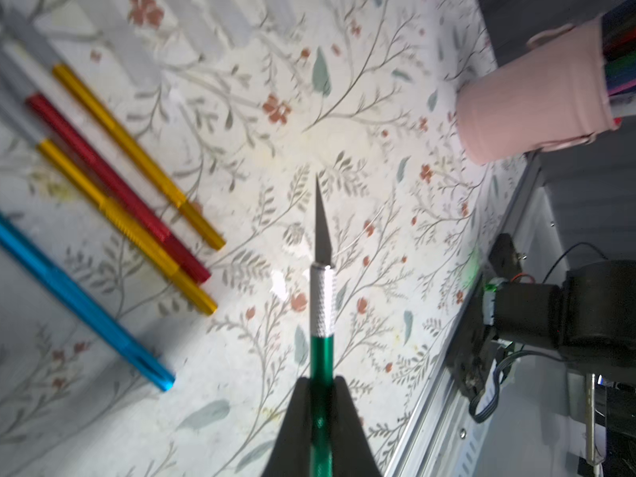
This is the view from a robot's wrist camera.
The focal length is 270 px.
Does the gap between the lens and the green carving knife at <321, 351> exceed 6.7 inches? No.
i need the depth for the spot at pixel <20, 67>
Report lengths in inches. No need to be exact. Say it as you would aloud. Four inches.
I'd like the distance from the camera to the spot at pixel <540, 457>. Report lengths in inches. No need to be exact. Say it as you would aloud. Fifteen inches.
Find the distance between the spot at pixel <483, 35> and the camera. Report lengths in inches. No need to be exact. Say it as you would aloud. Fourteen inches.
